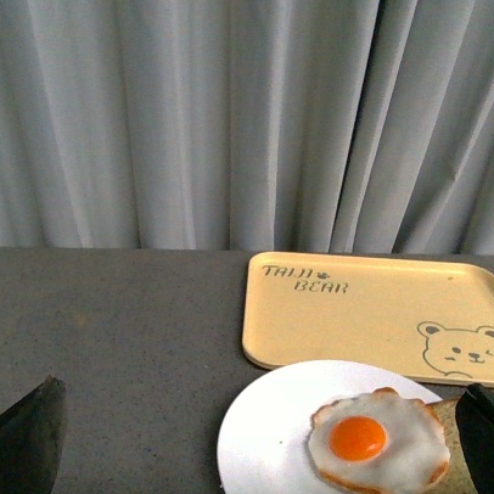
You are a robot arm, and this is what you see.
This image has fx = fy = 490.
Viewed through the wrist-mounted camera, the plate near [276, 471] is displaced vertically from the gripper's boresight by 23.5 cm down.
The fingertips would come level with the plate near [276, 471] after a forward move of 17.7 cm.
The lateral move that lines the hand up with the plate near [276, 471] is 3.9 cm to the right.
